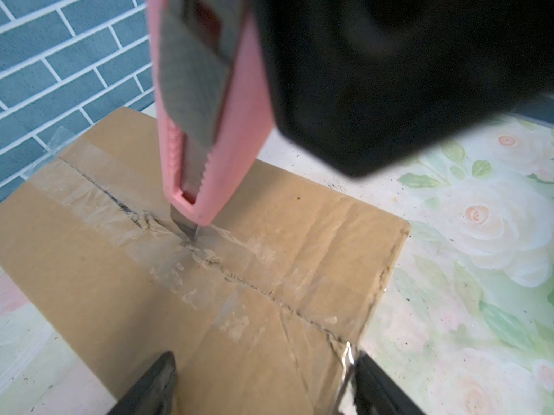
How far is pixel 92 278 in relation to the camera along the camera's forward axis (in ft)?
0.36

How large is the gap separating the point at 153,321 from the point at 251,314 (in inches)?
1.73

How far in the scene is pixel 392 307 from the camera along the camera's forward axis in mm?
253

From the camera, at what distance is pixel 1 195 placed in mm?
404

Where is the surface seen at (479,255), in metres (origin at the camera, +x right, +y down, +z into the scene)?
(0.233, 0.053, 0.282)

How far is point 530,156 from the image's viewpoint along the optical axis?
362 millimetres

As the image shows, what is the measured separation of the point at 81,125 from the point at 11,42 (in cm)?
13.8

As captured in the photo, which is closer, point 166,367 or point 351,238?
point 166,367

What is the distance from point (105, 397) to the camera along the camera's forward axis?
0.21m

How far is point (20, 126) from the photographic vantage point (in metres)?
0.39

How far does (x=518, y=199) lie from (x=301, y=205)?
0.35m

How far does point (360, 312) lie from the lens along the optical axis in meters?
0.10

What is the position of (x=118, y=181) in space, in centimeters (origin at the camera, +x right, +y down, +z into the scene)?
(-10.5, -1.6, 14.8)

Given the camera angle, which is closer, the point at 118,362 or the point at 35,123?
the point at 118,362

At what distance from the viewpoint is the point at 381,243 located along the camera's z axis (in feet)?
0.38

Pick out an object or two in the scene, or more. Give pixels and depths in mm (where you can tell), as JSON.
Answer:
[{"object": "pink knife", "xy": [212, 107]}, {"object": "blade", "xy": [184, 228], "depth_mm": 122}]

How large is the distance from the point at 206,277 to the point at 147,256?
35 millimetres

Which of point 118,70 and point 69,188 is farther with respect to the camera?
point 118,70
